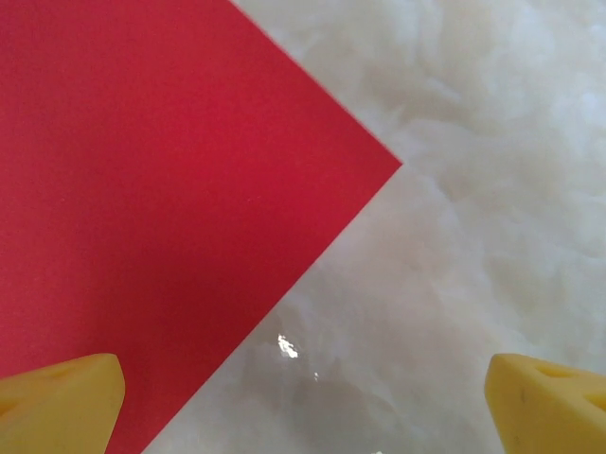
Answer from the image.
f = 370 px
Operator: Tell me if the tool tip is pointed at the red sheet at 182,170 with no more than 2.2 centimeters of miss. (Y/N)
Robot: N
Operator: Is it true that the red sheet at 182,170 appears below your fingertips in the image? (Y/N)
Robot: N
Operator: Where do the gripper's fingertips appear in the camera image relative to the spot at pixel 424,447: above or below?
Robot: above
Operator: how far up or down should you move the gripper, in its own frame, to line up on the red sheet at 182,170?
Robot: up 3.8 centimeters
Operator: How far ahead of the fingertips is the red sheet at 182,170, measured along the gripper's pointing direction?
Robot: ~4.8 centimeters
